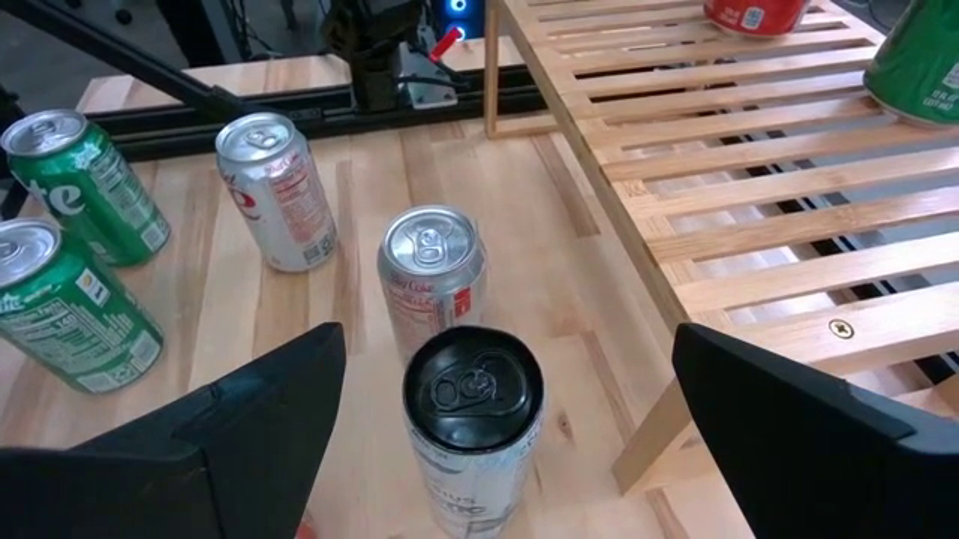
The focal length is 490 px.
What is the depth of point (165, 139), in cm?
51.7
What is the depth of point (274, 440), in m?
0.07
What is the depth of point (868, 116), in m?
0.28
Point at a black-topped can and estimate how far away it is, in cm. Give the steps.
Position in the image: (474, 390)
Edges: (409, 432), (538, 432)
Size in the image = 538 − 409 = 129 px
Real size ≈ 4.7 cm
Depth = focal length × real size ÷ size in the image = 490 × 4.7 ÷ 129 = 17.9 cm
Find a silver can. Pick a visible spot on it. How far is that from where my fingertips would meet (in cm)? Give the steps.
Where the fingertips would meet: at (525, 349), depth ≈ 10.9 cm
Silver can: at (264, 157), depth ≈ 33.4 cm
Ahead = object depth − fingertip depth = 33.4 − 10.9 = 22.5 cm
Right of the fingertips ≈ -15.7 cm
Down from the fingertips ≈ -9.3 cm
Total distance = √(ahead² + right² + down²) = √(22.5² + (-15.7)² + (-9.3)²) = 29.0 cm
